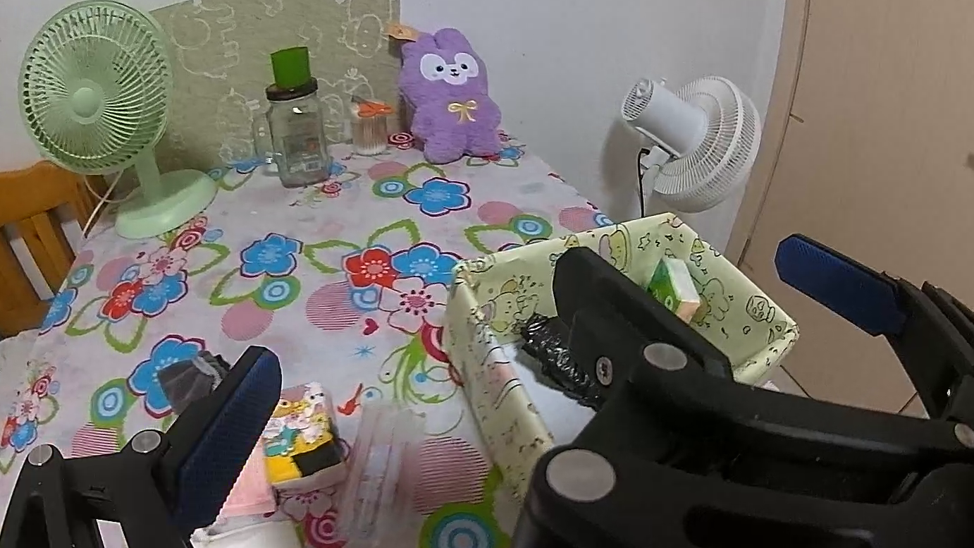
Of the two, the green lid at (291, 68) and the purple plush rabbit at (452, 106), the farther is the purple plush rabbit.
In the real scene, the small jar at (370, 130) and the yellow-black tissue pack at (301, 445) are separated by 486mm, point to point.
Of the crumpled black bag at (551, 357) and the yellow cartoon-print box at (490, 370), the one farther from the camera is the crumpled black bag.
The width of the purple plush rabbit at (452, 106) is 117mm.
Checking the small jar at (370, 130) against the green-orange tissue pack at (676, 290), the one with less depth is the green-orange tissue pack.
